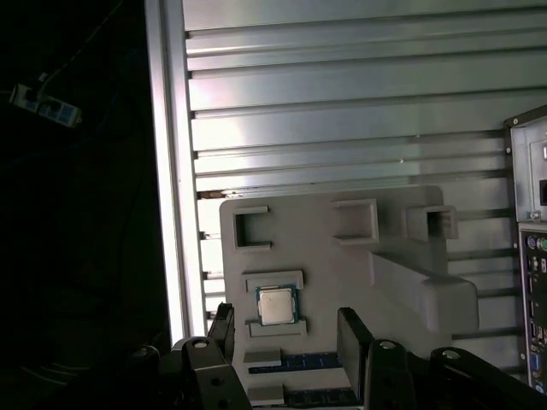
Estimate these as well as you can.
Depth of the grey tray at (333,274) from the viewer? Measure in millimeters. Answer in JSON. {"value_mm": 330}
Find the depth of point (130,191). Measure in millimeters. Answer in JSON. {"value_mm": 1170}
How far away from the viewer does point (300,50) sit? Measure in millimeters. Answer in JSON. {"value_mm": 334}
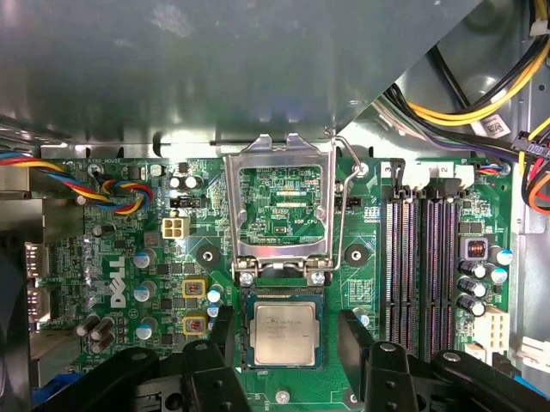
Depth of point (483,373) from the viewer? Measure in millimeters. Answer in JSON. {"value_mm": 91}
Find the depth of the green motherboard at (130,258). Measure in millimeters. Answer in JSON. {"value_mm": 174}
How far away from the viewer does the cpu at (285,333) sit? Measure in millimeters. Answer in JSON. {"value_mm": 169}
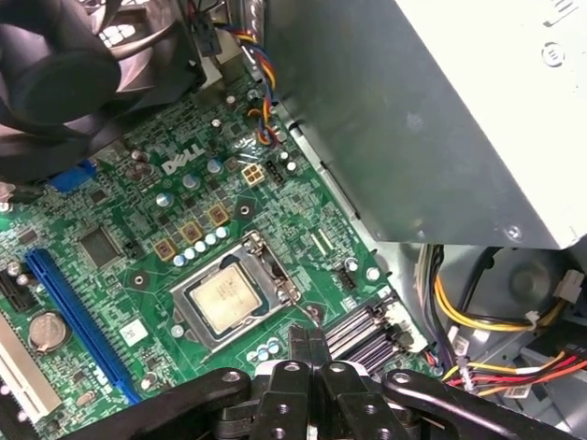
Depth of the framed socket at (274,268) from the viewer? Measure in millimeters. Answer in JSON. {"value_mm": 226}
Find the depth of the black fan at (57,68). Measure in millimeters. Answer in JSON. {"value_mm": 114}
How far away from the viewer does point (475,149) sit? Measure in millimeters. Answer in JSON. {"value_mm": 98}
